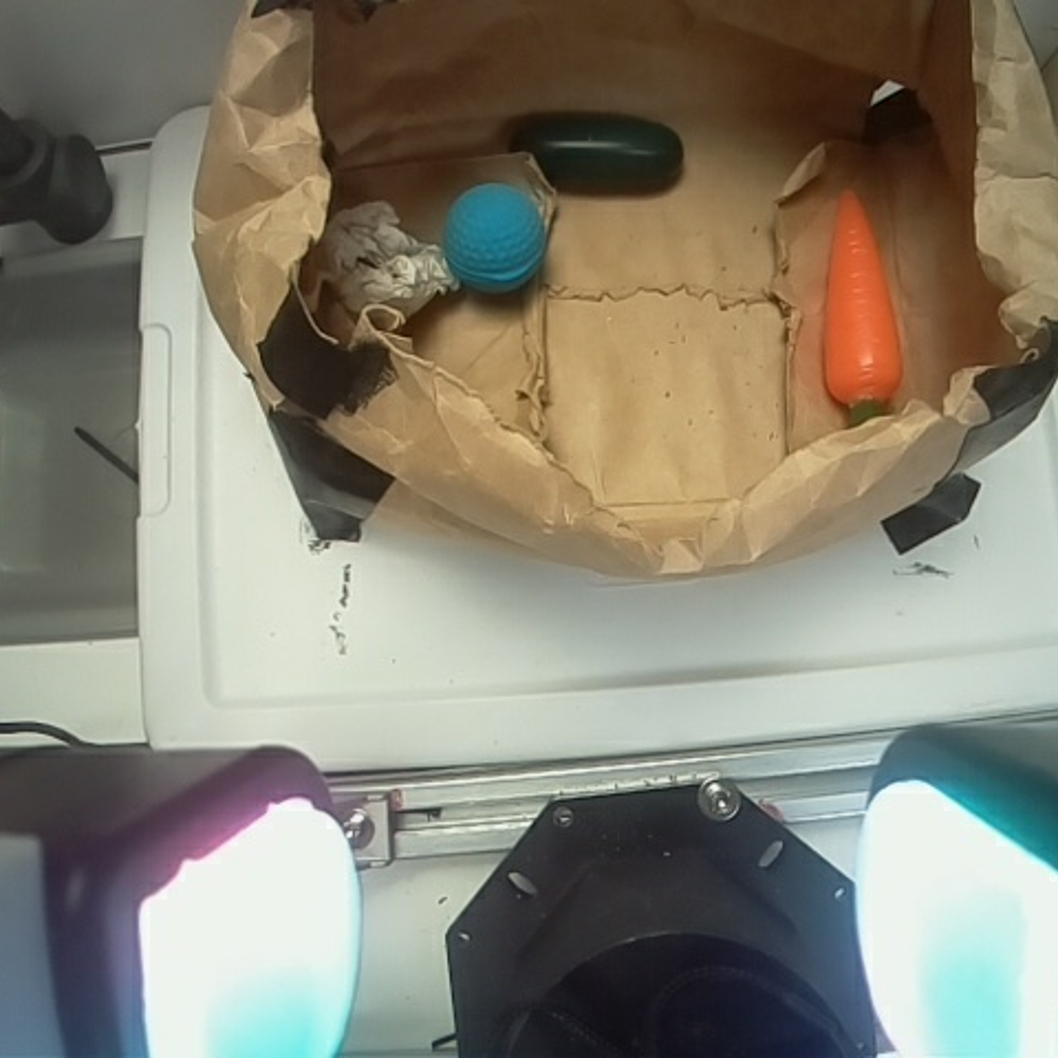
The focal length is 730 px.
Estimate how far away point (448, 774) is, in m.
0.29
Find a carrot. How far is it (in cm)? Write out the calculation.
Position in the image: (860, 325)
Opposite edges: (827, 307), (891, 307)
Size in pixels = 891 - 827 = 64 px
Physical size ~ 2.6 cm
Distance = focal length * physical size / size in pixels = 730 * 2.6 / 64 = 29.7 cm
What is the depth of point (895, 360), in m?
0.28
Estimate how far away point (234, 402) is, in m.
0.31
